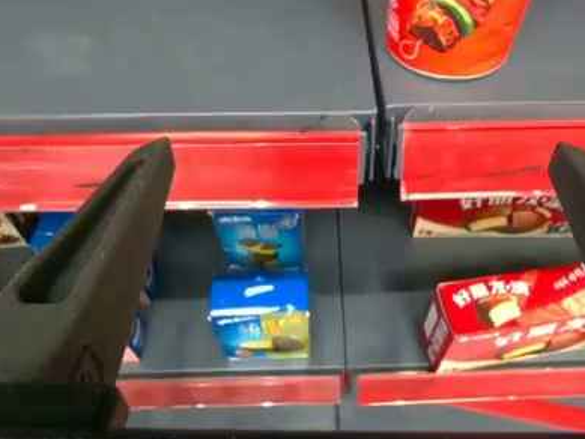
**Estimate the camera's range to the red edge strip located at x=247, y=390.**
58.4 centimeters

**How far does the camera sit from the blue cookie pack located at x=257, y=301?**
49.5 centimeters

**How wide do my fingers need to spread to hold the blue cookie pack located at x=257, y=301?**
9.8 centimeters

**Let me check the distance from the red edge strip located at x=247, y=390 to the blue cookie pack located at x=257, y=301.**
15.9 centimeters

